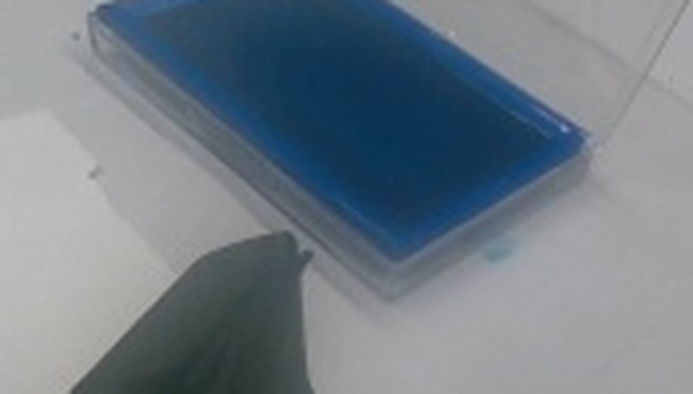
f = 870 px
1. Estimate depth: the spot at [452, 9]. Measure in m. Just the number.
0.296
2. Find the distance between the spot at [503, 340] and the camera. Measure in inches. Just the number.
8.6
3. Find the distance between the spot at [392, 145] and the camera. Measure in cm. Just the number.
25.0
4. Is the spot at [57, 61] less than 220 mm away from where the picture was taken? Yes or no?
No
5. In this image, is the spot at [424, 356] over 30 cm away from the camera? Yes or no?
No
